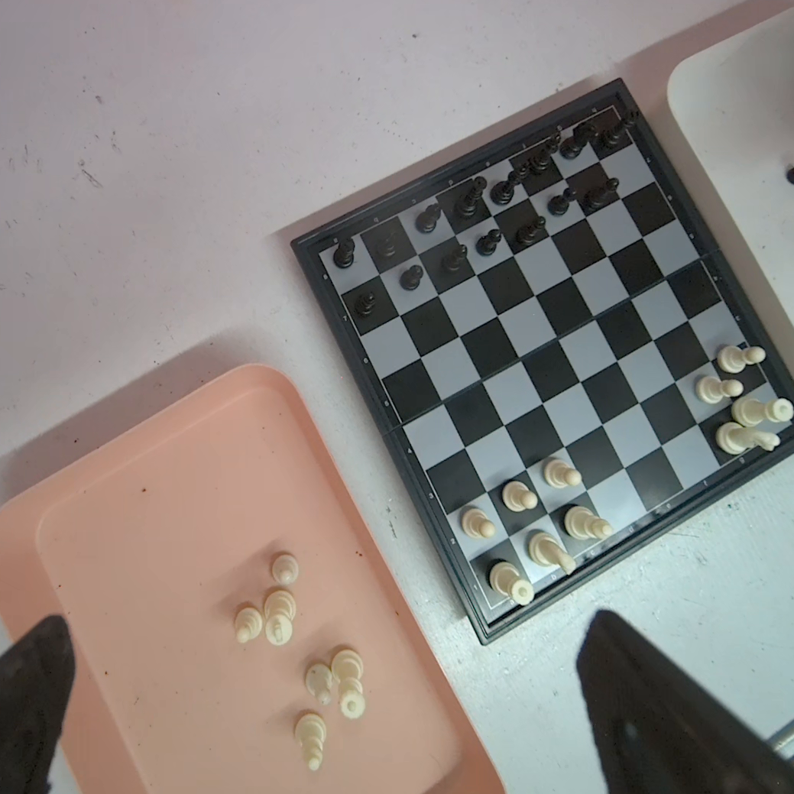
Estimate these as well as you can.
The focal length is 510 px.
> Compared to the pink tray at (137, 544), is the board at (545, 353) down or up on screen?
up
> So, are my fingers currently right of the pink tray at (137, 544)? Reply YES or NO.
YES
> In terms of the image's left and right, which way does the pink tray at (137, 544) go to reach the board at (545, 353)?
right
